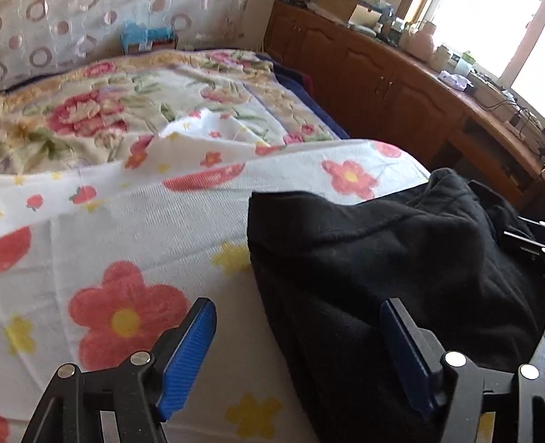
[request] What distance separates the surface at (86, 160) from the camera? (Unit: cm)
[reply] Roughly 50.3 cm from the viewpoint.
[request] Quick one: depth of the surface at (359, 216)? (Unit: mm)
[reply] It's 146 mm away.
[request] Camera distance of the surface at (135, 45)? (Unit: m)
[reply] Maybe 1.140 m.
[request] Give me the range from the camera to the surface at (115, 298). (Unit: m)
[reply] The depth is 0.128 m.
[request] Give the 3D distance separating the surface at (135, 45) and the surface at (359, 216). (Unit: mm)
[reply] Approximately 1578 mm.
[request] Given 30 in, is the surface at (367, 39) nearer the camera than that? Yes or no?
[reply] No
